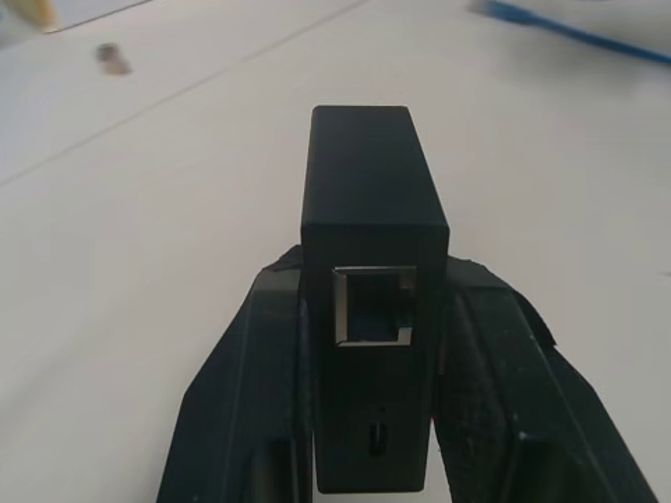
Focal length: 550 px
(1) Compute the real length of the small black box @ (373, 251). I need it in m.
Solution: I'd put the small black box @ (373, 251) at 0.070 m.
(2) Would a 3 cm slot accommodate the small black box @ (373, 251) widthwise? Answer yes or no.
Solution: yes
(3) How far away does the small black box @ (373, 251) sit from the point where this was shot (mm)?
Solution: 74 mm, roughly.
